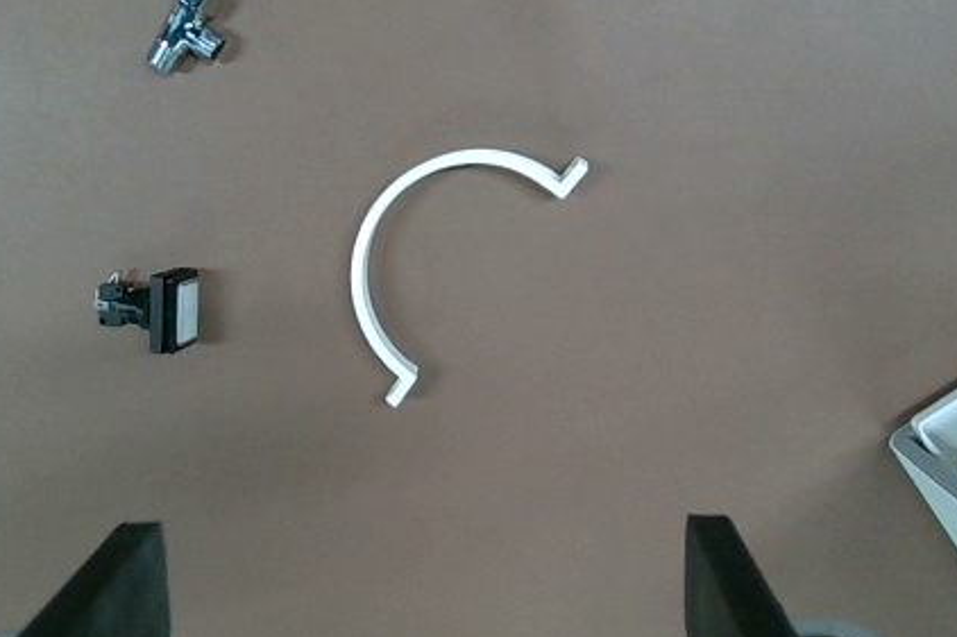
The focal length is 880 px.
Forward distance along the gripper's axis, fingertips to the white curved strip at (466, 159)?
Approx. 40.5 centimeters.

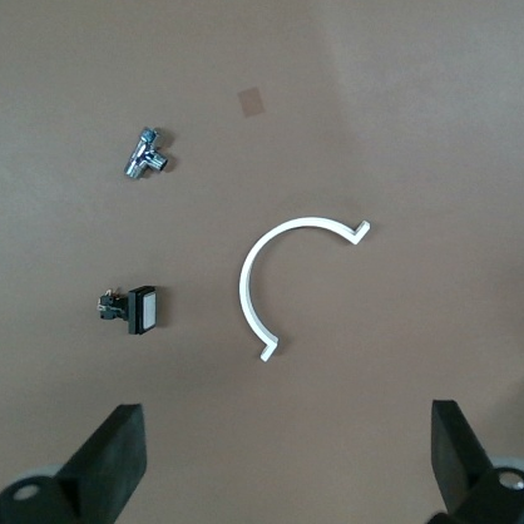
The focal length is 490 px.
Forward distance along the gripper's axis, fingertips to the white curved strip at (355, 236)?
Approx. 39.1 centimeters.

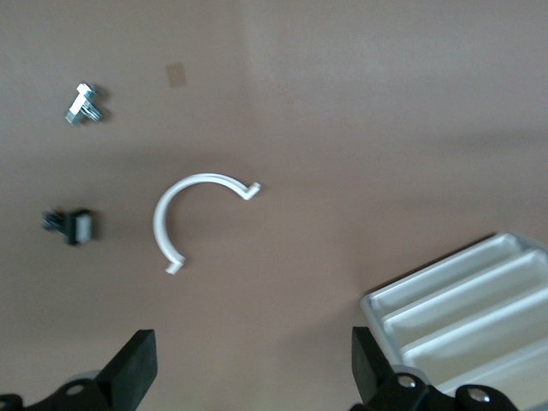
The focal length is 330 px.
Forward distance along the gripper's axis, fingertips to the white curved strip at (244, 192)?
Approx. 33.8 centimeters.

